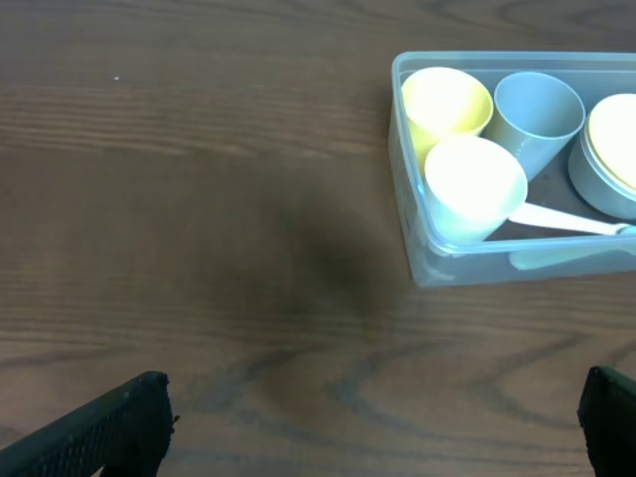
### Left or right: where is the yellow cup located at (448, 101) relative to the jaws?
right

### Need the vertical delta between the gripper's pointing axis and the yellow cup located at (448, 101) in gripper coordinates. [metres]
up: 0.016

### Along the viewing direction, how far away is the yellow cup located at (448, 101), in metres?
0.373

